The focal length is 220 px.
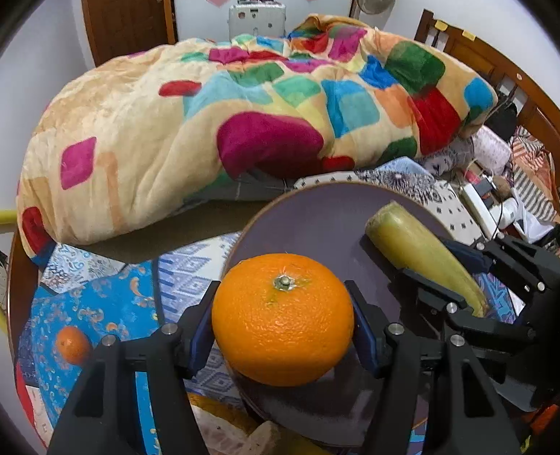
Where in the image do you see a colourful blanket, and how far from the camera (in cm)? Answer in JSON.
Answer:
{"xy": [247, 114], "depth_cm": 25.7}

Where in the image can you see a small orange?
(72,344)

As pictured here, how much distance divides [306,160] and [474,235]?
24.6 cm

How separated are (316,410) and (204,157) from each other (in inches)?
11.11

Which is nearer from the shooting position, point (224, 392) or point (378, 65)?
point (224, 392)

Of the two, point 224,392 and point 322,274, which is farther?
point 224,392

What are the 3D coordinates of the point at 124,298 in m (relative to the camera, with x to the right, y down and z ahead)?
(-0.123, 0.056, 0.138)

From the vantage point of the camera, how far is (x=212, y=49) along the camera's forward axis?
0.529 meters

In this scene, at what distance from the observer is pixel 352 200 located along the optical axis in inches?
6.77

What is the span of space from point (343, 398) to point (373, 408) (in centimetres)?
2.3

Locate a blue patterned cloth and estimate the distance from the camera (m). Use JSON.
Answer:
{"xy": [113, 302], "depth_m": 0.135}

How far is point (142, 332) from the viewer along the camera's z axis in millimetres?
128

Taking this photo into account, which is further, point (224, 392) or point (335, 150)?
point (335, 150)

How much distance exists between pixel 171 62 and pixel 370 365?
27.91 inches

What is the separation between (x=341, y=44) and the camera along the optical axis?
0.511 meters

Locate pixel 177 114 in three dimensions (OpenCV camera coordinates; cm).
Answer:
(-16.5, -18.2, 29.8)

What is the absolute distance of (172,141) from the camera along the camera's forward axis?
0.915 feet

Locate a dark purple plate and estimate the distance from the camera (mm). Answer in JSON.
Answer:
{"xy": [320, 215], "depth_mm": 167}

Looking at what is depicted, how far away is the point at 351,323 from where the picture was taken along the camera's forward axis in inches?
3.21

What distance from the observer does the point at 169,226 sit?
1.029 feet

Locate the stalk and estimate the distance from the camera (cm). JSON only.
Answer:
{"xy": [418, 255], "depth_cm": 12.4}

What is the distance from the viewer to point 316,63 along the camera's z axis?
0.418 meters
